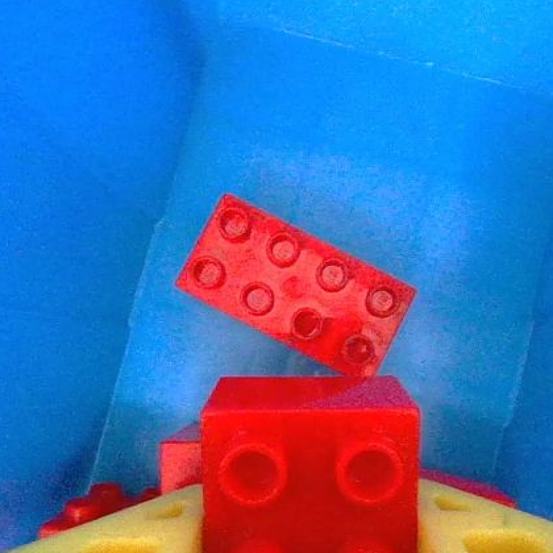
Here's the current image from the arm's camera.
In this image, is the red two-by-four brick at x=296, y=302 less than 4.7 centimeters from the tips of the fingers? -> Nope
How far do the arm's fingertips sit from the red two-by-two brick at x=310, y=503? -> 2.0 centimeters
